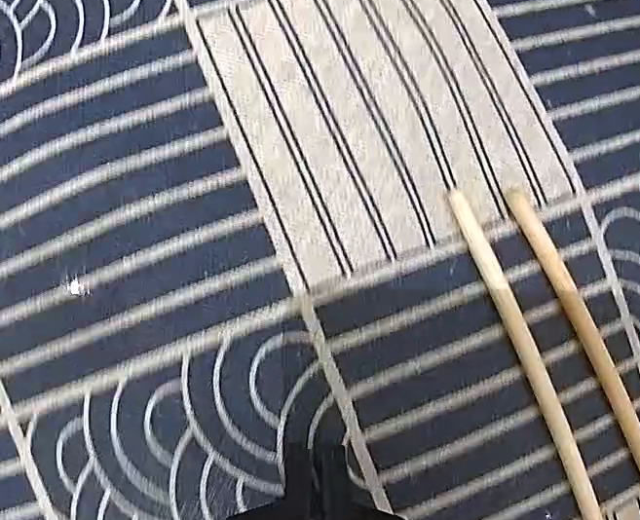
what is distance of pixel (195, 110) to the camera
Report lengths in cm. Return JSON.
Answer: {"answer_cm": 13.3}
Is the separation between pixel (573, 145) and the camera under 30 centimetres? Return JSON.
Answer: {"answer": true}
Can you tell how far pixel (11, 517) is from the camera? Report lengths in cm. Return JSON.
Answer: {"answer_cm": 11.6}
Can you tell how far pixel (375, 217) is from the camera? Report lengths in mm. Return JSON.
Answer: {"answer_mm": 133}
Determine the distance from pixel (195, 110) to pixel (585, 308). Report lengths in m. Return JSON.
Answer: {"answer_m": 0.103}
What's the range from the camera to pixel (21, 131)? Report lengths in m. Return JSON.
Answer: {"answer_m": 0.129}
